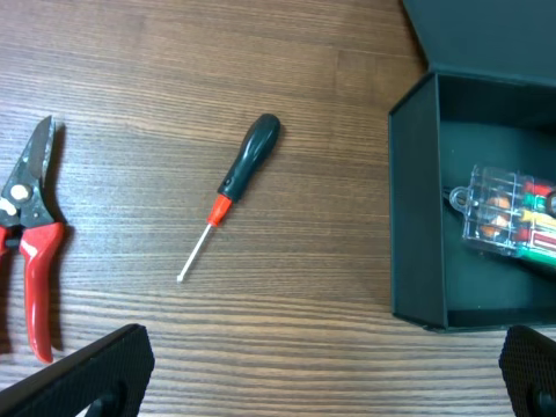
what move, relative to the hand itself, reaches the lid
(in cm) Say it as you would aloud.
Right seventeen centimetres / up six centimetres / forward twenty-seven centimetres

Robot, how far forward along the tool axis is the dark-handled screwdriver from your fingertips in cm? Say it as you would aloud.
Twenty-one centimetres

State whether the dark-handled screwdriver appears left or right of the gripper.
Left

